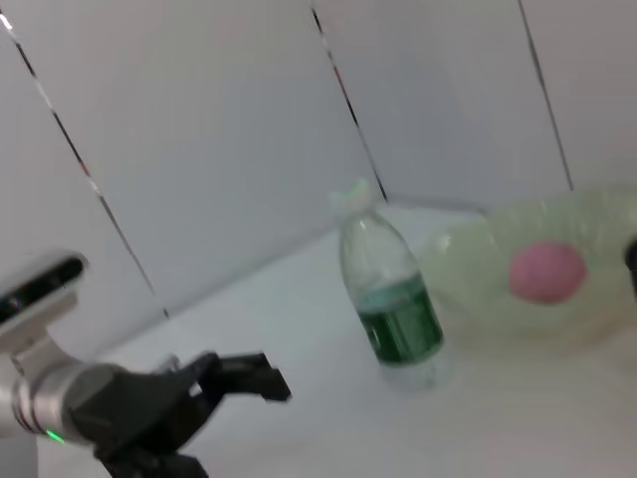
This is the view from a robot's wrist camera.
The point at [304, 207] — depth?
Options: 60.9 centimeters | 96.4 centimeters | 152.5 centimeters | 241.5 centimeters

96.4 centimeters

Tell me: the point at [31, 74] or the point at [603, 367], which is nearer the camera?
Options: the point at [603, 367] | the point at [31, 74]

the point at [603, 367]

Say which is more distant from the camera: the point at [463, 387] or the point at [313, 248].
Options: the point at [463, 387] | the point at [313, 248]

the point at [313, 248]

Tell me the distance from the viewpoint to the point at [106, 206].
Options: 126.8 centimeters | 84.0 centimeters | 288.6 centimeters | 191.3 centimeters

84.0 centimeters

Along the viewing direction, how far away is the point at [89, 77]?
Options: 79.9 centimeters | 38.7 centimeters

79.9 centimeters

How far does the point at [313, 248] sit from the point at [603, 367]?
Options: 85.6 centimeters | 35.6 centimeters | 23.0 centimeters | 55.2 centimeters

55.2 centimeters

